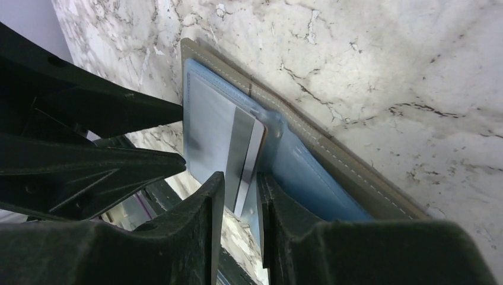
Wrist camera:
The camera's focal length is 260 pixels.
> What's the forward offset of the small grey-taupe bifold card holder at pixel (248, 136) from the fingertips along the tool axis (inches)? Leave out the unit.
0.3
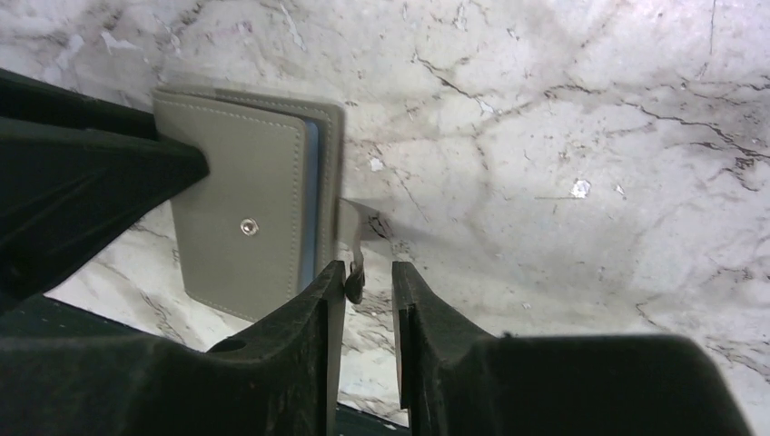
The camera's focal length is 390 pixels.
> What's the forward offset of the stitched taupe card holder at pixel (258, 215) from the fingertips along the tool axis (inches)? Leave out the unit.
1.5
